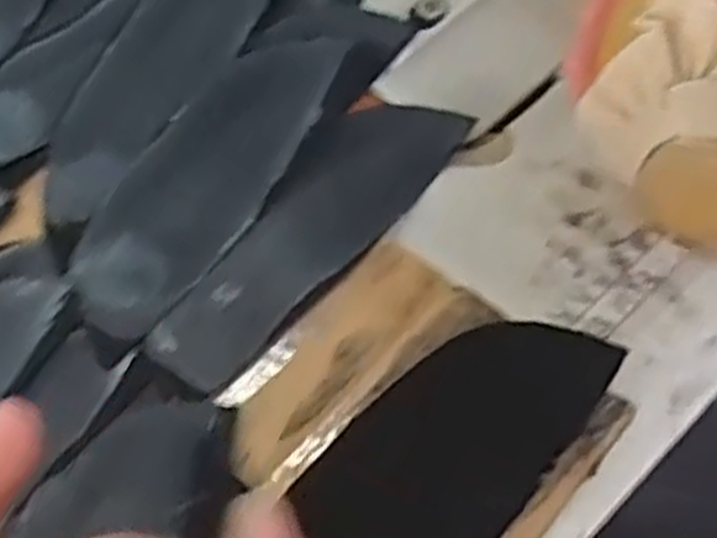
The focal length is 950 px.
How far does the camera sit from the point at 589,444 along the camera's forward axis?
0.969ft

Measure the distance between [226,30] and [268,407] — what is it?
0.144 metres

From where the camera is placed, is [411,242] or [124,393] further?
[411,242]

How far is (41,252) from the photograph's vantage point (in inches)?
12.14

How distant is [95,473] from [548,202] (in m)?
0.180

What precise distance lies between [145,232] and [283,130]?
0.207ft

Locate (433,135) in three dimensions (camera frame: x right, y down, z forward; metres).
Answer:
(0.028, -0.049, 0.351)

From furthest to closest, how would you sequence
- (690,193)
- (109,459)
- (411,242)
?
(411,242), (109,459), (690,193)

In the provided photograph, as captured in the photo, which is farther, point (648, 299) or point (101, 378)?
point (648, 299)

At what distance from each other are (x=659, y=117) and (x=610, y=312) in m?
0.093

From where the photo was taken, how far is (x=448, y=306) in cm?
31.4

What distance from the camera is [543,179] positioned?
34.7cm

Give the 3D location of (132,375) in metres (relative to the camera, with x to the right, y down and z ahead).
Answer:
(-0.070, 0.033, 0.293)

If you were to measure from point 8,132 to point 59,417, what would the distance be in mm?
107

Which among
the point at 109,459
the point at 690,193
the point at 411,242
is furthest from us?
the point at 411,242

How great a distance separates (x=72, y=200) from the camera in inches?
12.59

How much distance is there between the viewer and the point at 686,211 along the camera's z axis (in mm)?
256

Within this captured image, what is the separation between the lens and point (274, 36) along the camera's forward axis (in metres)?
0.355

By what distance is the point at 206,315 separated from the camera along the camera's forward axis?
0.304m

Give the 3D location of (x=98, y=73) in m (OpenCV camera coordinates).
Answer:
(-0.095, -0.071, 0.338)

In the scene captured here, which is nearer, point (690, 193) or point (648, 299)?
point (690, 193)

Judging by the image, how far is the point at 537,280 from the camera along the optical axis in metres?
0.328

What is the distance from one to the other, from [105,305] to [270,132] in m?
0.088
